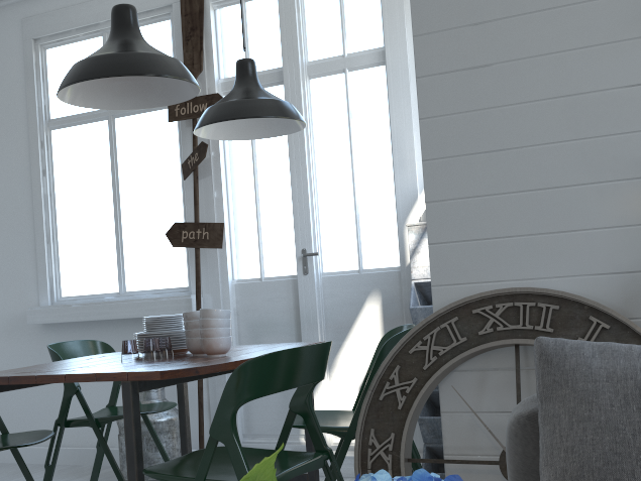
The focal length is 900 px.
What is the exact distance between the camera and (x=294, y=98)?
6.00m

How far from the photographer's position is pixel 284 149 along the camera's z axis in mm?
6109

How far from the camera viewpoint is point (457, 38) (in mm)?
3169

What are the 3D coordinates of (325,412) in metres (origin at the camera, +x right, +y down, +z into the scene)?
(0.02, 0.85, 4.38)

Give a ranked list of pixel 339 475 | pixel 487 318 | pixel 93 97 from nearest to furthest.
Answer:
1. pixel 487 318
2. pixel 339 475
3. pixel 93 97

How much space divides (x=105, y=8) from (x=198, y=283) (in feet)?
7.39

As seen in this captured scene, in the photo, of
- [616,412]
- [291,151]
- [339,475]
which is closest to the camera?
[616,412]

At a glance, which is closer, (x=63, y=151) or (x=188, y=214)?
(x=188, y=214)

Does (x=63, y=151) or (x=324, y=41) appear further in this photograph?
(x=63, y=151)

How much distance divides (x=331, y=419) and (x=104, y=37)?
3856mm

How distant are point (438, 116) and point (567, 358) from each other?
3.55ft

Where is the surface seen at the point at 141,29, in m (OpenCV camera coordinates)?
(-1.32, -1.56, 6.60)

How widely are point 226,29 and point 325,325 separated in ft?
7.18

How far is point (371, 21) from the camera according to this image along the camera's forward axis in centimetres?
588

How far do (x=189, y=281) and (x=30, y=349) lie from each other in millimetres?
1545

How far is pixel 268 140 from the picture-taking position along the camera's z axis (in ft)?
20.2

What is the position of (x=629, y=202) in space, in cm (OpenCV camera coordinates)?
(98, -12, 293)

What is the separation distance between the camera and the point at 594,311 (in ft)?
9.47

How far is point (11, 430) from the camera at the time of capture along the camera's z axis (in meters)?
6.93

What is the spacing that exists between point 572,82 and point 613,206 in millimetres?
429

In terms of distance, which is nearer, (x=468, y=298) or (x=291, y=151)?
(x=468, y=298)

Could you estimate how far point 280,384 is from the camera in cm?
291

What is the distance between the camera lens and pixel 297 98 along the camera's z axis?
5.99 meters
